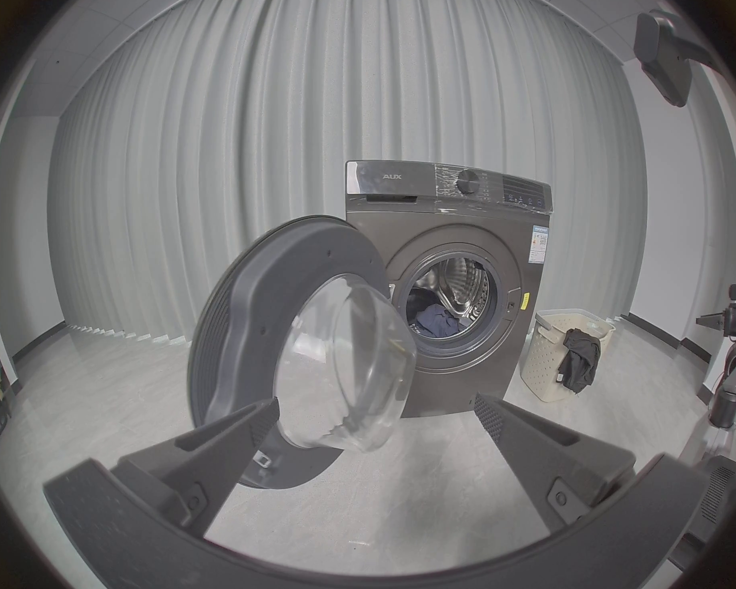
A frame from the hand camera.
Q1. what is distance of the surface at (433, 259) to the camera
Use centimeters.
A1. About 51.1 centimeters.

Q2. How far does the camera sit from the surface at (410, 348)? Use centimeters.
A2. The surface at (410, 348) sits about 37.9 centimeters away.

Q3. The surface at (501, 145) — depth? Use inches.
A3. Estimated at 32.5 inches.

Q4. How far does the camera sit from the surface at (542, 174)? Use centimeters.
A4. Depth: 89.0 centimeters.

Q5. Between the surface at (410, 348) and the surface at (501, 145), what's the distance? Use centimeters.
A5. approx 118.0 centimeters

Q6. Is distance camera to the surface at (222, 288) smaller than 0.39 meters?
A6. yes

